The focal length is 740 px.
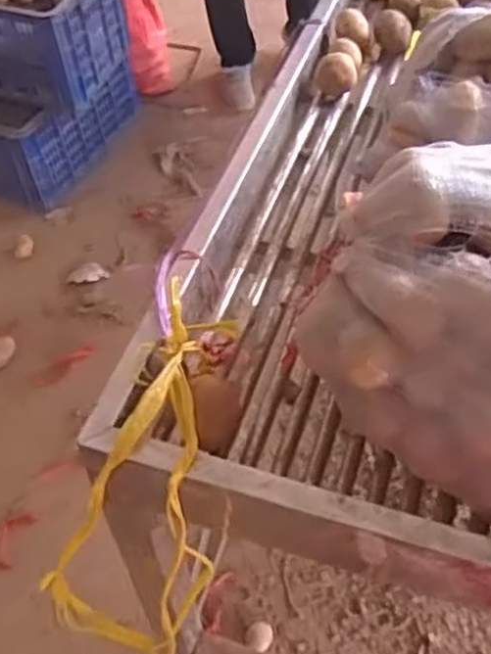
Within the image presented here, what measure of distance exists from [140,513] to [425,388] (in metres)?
0.377

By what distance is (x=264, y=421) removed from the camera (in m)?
0.741

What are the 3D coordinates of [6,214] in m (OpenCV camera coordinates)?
(-0.655, -0.309, 2.035)

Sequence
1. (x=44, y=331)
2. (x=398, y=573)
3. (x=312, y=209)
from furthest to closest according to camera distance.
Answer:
(x=44, y=331), (x=312, y=209), (x=398, y=573)

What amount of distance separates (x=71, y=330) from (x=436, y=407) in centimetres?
134.8

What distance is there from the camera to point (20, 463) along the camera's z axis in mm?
1620

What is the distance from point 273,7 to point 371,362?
232.2cm

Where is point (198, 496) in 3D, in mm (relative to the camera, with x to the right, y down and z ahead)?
(-44, 160, 714)

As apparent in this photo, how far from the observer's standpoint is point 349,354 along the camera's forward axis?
0.613 m

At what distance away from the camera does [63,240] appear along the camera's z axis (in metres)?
1.969

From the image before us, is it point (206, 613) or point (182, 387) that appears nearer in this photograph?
point (182, 387)

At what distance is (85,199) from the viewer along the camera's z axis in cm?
205.5

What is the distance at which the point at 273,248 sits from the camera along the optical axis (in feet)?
2.913

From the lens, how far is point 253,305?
820 millimetres

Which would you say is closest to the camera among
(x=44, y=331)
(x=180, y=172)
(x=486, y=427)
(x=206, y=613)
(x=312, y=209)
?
(x=486, y=427)

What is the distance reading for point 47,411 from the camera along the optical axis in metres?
1.665

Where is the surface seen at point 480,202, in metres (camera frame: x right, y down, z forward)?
(0.195, -0.104, 0.599)

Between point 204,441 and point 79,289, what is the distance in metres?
1.275

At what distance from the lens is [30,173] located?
6.448 ft

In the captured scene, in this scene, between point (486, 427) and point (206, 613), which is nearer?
point (486, 427)

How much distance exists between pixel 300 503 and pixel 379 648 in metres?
0.929

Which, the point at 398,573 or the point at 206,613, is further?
the point at 206,613

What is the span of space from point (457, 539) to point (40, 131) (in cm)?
164.4
